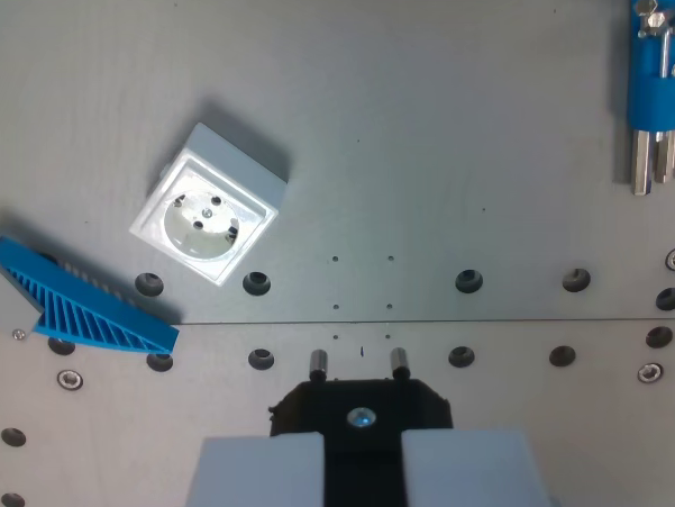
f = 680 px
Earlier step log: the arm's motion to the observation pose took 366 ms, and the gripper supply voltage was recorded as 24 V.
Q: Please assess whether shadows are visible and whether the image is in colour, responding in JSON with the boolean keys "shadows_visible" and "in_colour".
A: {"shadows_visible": true, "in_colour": true}
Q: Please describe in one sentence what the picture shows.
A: The picture shows a gripper above a grey metal surface with holes, on which there are a white power socket, a blue ribbed part and, at the upper right, a blue holder with metal rods.
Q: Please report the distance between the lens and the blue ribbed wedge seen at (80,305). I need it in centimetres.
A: About 41.8 centimetres.
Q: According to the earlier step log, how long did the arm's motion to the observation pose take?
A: The motion to the observation pose took 366 ms.
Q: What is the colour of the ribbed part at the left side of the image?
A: Bright blue.
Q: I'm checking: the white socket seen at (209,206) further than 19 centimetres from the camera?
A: Yep.
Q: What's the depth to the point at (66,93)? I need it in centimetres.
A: About 39.5 centimetres.
